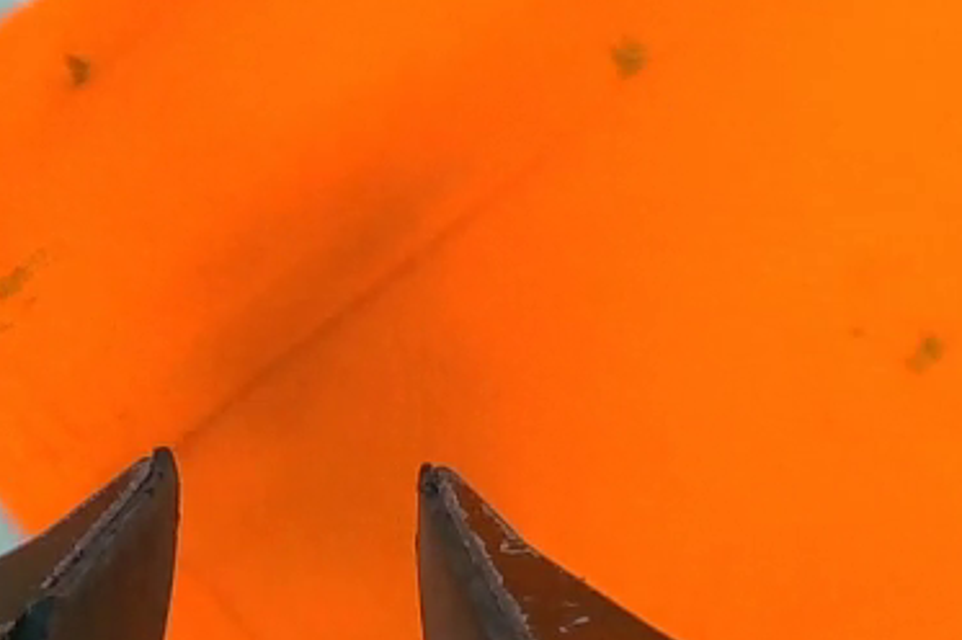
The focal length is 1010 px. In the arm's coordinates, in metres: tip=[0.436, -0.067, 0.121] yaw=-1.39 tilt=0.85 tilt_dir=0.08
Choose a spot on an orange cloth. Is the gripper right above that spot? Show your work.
Orange cloth: at (638, 132)
Going straight down, the gripper lands at: (267, 420)
Gap right in the image ≈ 0.094 m
Gap up in the image ≈ 0.073 m
Image right, in the arm's axes = (cos(yaw), sin(yaw)) = (cos(-1.39), sin(-1.39)) = (0.180, -0.984)
Image up, in the arm's axes = (-sin(yaw), cos(yaw)) = (0.984, 0.180)
Move = gap right * image right + gap up * image up = 0.094 * (0.180, -0.984) + 0.073 * (0.984, 0.180) = (0.089, -0.079) m
Target = tip + move = (0.436, -0.067) + (0.089, -0.079) = (0.525, -0.146) m
Distance to move = sqrt(0.089^2 + (-0.079)^2) = 0.119 m
Lined up (within 0.02 m)? 0.119 >= 0.02, so no
